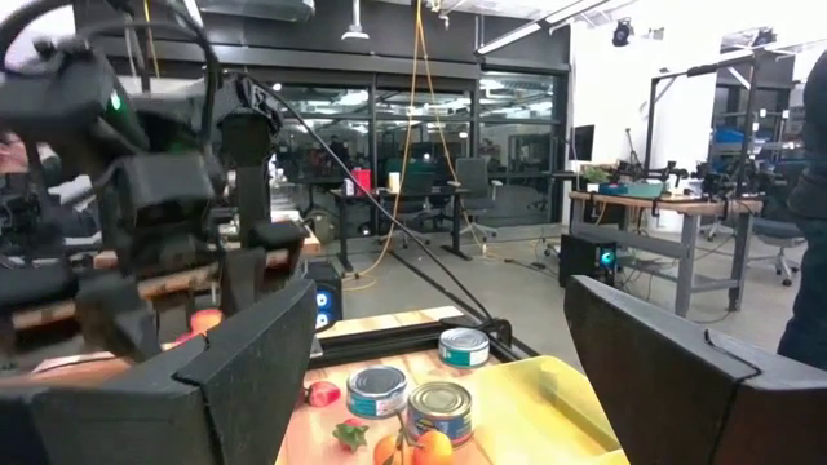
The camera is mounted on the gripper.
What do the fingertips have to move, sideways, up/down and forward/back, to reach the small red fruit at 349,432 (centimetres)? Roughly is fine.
8cm to the left; 33cm down; 27cm forward

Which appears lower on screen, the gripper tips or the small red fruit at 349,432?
the small red fruit at 349,432

